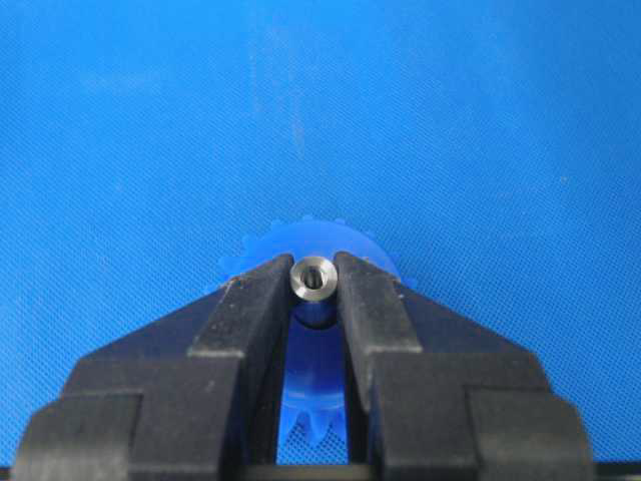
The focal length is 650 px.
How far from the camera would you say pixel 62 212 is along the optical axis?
0.708 feet

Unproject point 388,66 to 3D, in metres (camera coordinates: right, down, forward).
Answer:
(0.027, -0.070, 0.248)

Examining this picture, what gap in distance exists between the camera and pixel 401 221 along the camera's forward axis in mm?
226

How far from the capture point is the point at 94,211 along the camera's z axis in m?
0.217

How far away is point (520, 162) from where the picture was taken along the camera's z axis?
23.9cm

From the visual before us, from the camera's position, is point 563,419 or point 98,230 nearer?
point 563,419

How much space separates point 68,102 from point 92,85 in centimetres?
1.1

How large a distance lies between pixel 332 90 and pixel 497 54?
0.224 feet

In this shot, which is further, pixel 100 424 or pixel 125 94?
pixel 125 94

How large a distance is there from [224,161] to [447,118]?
0.084 m

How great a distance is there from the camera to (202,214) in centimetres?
22.0

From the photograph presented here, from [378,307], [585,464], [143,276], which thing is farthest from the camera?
[143,276]

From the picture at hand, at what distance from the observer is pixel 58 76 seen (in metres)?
0.234

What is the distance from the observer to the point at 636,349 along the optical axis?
0.217m

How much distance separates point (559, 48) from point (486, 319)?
118 millimetres

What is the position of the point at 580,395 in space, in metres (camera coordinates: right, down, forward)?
(0.085, 0.047, 0.210)

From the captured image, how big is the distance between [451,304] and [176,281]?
0.091 meters

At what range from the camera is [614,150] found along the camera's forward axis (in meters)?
0.244

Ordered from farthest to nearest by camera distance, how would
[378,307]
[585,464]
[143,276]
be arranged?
[143,276] > [378,307] > [585,464]

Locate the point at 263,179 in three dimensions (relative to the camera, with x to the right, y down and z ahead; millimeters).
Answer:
(-18, -24, 227)

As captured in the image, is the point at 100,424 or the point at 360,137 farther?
the point at 360,137

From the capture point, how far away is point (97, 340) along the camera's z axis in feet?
0.664

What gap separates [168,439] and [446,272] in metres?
0.163
